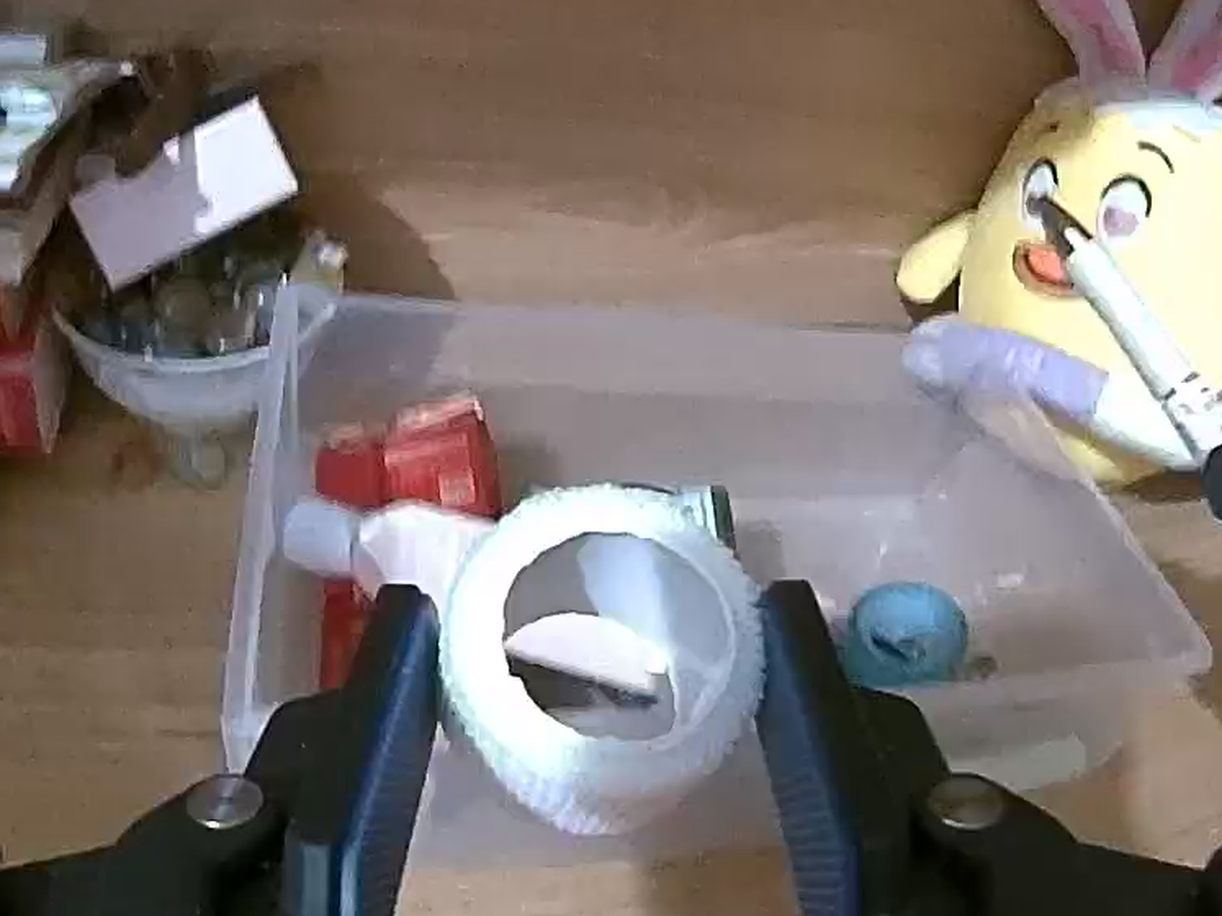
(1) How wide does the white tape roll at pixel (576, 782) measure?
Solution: I'd put it at 3.7 cm.
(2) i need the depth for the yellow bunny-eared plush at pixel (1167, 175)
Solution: Looks like 35.5 cm.
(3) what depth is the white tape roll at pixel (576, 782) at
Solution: The depth is 10.0 cm.
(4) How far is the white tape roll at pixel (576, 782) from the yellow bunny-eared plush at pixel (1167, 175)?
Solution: Just about 36.5 cm.
